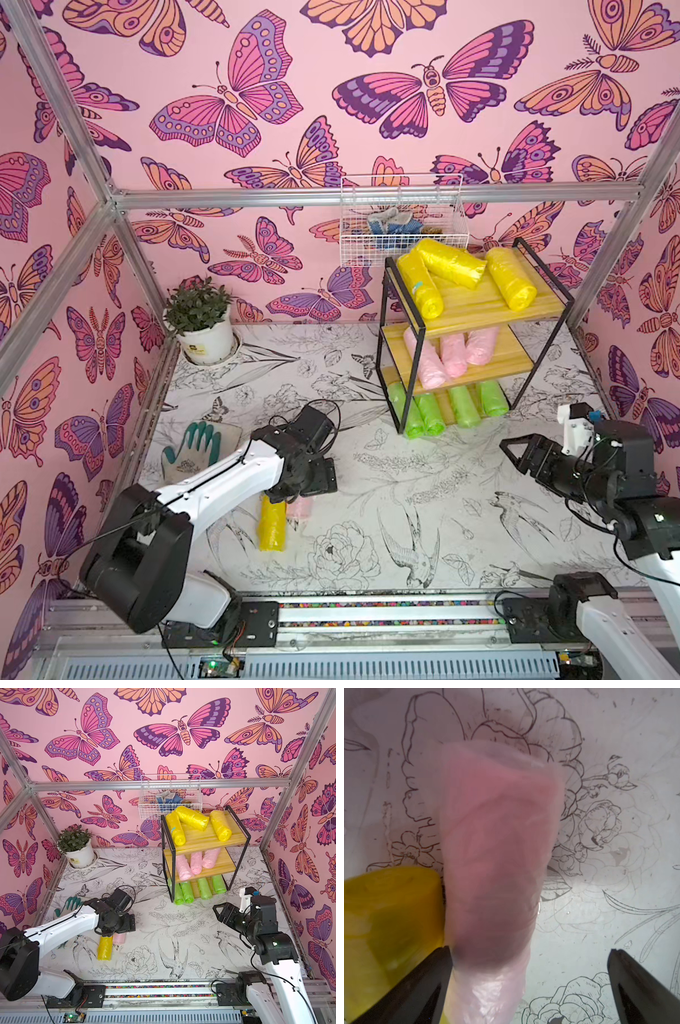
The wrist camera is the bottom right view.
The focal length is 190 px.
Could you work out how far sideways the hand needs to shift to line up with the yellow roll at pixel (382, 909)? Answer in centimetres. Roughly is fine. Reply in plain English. Measured sideways from the fingers, the position of the yellow roll at pixel (382, 909) is 6 centimetres left.
